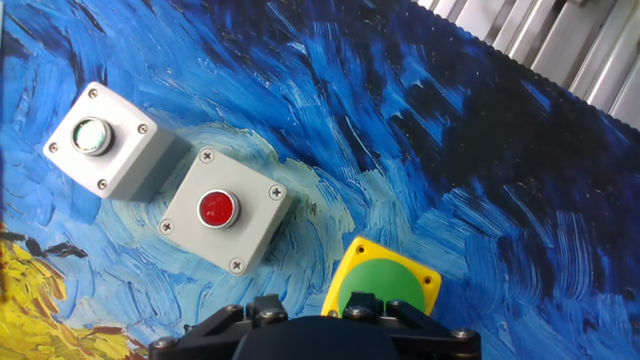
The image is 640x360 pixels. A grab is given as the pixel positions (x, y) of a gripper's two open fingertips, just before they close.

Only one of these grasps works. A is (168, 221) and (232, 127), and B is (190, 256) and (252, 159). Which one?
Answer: B

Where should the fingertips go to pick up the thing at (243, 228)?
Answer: [[197, 258], [251, 159]]

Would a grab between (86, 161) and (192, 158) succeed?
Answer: No

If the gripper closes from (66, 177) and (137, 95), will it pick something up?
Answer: Yes

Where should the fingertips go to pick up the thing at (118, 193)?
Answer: [[78, 187], [147, 102]]

